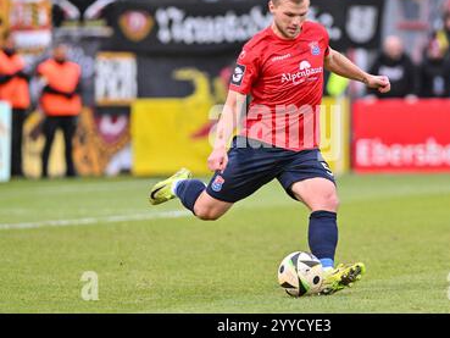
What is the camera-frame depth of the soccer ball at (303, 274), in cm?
898.4
